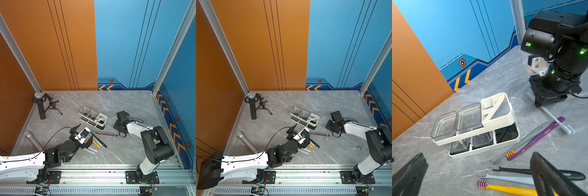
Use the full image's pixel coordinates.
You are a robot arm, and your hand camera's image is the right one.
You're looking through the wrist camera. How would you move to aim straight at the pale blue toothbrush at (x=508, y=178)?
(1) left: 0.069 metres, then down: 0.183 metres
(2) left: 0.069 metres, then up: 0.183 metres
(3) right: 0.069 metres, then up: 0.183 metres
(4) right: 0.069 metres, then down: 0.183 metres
(4)

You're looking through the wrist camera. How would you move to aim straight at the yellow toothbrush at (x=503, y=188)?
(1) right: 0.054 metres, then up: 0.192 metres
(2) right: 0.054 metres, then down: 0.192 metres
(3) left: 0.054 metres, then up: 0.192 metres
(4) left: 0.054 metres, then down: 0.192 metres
(2)

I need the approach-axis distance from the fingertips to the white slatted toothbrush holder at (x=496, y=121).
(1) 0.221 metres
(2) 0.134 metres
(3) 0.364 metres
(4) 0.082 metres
(2)

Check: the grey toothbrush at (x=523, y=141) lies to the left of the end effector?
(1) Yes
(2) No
(2)

